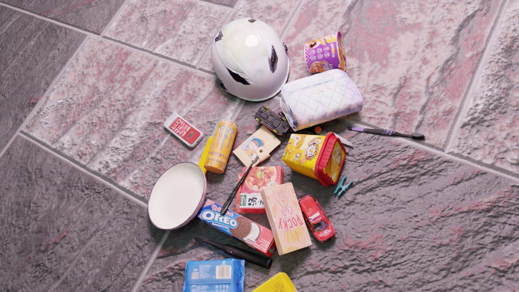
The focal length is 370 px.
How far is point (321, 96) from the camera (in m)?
0.933
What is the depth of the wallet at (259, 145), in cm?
101.5
